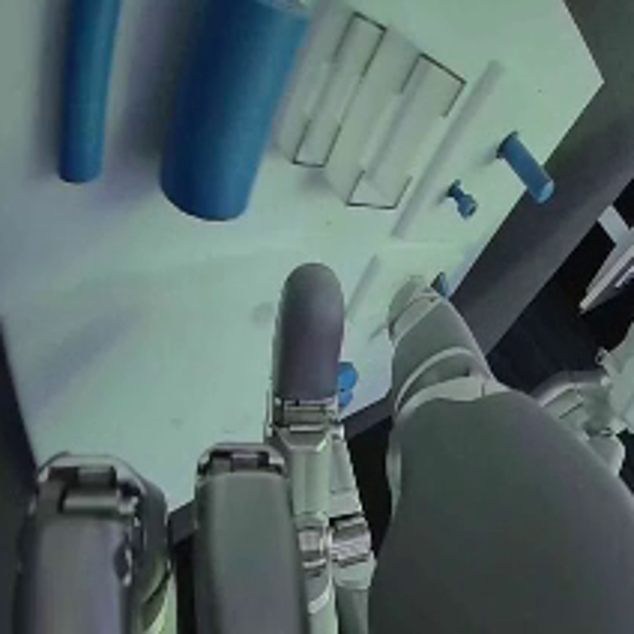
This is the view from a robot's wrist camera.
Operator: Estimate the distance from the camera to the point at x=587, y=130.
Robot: 13 inches
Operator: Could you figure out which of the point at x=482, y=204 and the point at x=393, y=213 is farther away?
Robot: the point at x=482, y=204
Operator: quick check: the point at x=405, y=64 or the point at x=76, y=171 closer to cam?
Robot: the point at x=76, y=171
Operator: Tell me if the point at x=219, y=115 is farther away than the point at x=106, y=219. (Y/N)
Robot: N
